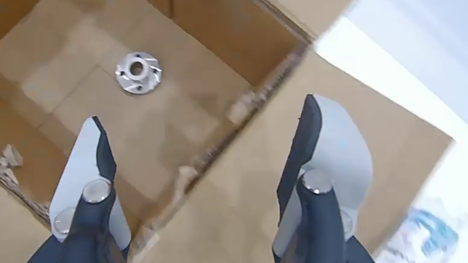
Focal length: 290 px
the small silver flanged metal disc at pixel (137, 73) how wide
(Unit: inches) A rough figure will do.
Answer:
2 in.
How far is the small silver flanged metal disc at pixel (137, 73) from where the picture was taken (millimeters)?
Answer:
373 mm.
